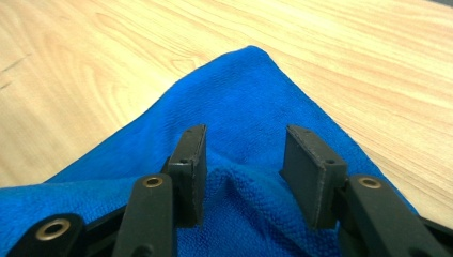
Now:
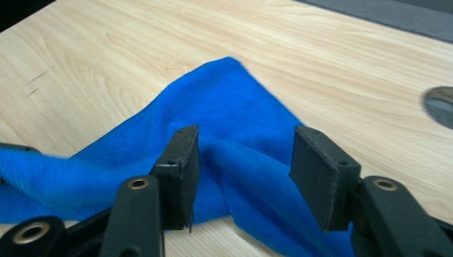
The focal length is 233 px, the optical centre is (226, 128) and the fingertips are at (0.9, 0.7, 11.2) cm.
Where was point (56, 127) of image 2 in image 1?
[31, 136]
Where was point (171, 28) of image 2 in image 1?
[177, 6]
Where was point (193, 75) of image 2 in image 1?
[208, 70]
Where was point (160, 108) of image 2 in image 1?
[165, 115]
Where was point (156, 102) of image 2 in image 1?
[159, 105]
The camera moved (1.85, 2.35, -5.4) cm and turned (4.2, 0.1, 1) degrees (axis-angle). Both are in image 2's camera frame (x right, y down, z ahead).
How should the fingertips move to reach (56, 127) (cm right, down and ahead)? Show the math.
In image 1: (31, 136)
Lens distortion: small
Corrected for the turn = (31, 136) rotated by (-4.2, -0.1, -1) degrees = (29, 157)
Parallax in y = 157 - 127 = 30 px
Pixels from centre = 157 - 128 = 29 px
Depth = (focal length * move down - pixels from centre * move ahead) / parallax = (233 * 2.35 - 29 * (-5.4)) / 30 = (547.55 - (-156.6)) / 30 = 704.15 / 30 = 23.5 cm
Right of the camera ≈ -17.3 cm
Down from the camera ≈ 0.0 cm
From the fingertips = (right, down, depth) - fingertips = (-17.3, 0.0, 23.5) - (0.9, 0.7, 11.2) = (-18.2, -0.7, 12.3) cm
Between the fingers? no
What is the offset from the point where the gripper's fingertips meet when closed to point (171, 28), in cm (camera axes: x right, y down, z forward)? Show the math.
In image 1: (177, 6)
Lens distortion: small
Corrected for the turn = (177, 6) rotated by (-4.2, -0.1, -1) degrees = (176, 28)
Parallax in x = 176 - 171 = 5 px, too small to triangulate
Depth ≈ 31.1 cm
Right of the camera = (x - centre x) * depth / focal length = (171 - 226) * 31.1 / 233 = -7.3 cm
Down from the camera = (y - centre y) * depth / focal length = (28 - 128) * 31.1 / 233 = -13.3 cm
From the fingertips = (right, down, depth) - fingertips = (-7.3, -13.3, 31.1) - (0.9, 0.7, 11.2) = (-8.2, -14.0, 19.9) cm
Between the fingers? no
